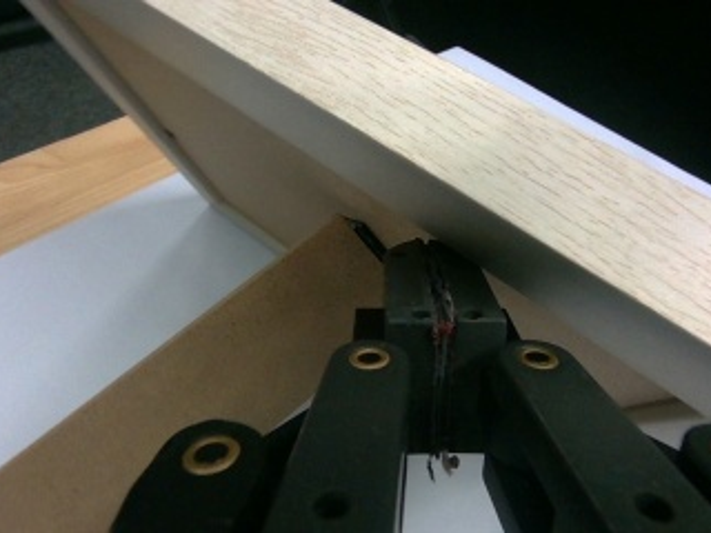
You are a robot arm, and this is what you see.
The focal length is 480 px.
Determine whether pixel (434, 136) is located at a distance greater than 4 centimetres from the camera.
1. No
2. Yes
2.
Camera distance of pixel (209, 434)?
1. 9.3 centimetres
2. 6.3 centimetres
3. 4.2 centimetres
2.
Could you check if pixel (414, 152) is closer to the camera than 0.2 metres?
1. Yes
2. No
1.
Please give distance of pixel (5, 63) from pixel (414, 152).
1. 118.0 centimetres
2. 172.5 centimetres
2.
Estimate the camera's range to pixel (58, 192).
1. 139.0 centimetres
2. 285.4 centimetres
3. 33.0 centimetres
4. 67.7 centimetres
3.
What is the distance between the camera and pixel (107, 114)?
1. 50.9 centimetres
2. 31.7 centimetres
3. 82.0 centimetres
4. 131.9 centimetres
4.
